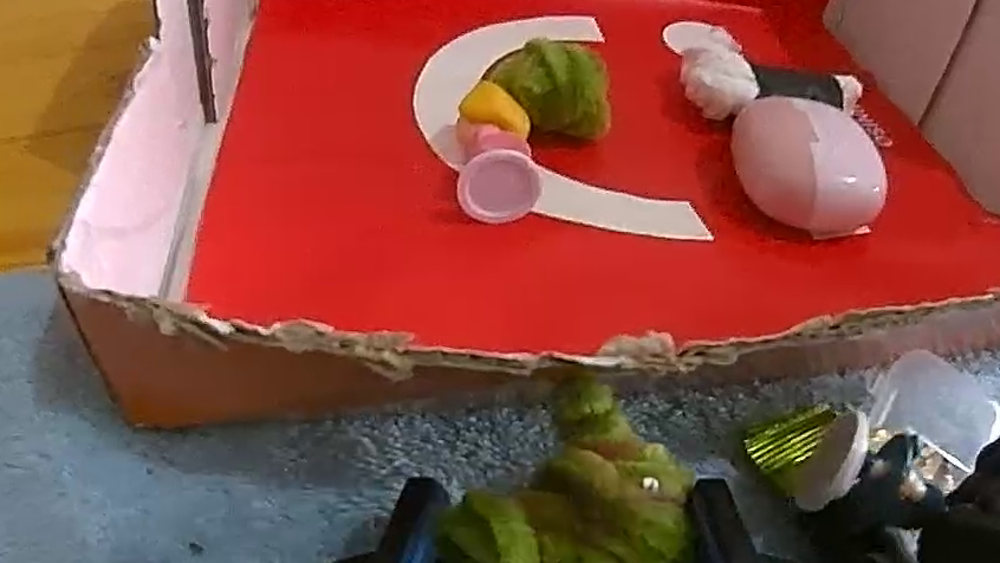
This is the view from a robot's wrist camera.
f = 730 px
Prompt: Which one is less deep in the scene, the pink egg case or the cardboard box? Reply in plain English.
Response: Weighing the pink egg case against the cardboard box for camera distance, the nearer is the cardboard box.

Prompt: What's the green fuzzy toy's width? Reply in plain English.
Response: Width-wise, the green fuzzy toy comes in at 3.6 cm.

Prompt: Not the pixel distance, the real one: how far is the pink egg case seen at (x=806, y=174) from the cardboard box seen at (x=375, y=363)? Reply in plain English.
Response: The straight-line distance between the pink egg case and the cardboard box is 13.5 cm.

